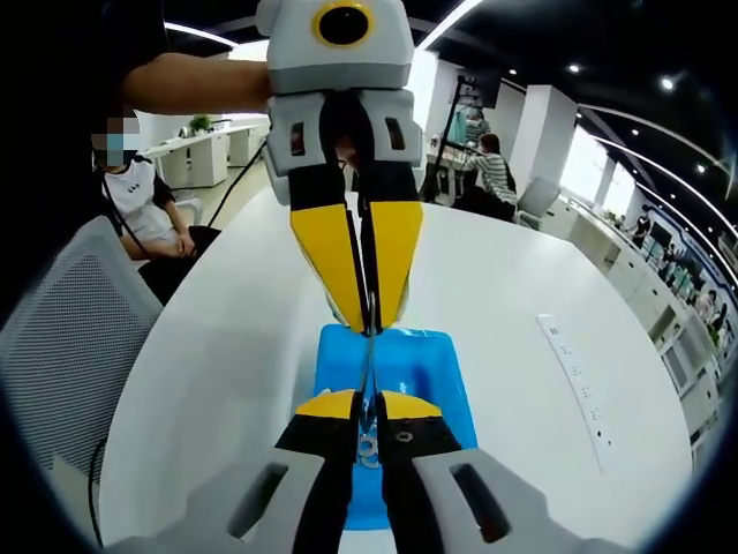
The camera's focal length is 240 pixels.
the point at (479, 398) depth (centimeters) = 23
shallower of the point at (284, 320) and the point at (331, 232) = point at (331, 232)
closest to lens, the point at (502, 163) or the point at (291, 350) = point at (291, 350)
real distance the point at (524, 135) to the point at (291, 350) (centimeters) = 459
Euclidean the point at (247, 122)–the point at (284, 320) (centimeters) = 461
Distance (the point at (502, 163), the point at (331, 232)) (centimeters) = 221
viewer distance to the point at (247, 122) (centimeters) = 323
